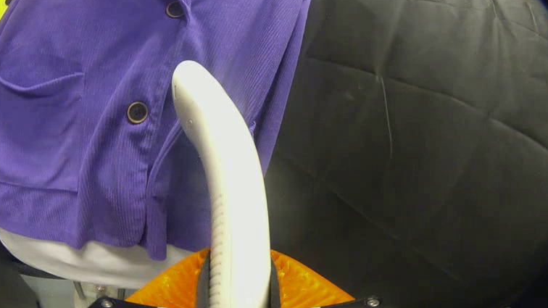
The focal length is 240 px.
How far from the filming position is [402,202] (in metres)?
0.487

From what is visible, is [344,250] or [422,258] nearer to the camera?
[422,258]

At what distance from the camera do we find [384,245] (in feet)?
1.605

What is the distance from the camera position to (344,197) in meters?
0.592

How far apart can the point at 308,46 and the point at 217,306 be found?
919mm

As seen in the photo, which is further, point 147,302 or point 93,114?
point 93,114

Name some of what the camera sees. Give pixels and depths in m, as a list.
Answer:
- white garment steamer [224,171]: 0.124 m
- purple ribbed cardigan [87,97]: 0.170 m

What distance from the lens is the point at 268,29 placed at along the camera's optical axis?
0.248m

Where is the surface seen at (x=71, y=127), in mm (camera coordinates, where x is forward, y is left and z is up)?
(171, 198, 30)

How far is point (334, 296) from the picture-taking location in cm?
8.4

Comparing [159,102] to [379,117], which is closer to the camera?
[159,102]

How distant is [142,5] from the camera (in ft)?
0.516

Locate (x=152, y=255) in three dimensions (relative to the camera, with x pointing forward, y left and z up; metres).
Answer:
(0.238, 0.143, -0.146)

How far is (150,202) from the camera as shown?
0.735 ft

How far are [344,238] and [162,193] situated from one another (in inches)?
19.30

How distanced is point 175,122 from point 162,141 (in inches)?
1.04

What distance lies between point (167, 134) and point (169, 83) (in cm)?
5.9

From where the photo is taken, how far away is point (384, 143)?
1.804 feet
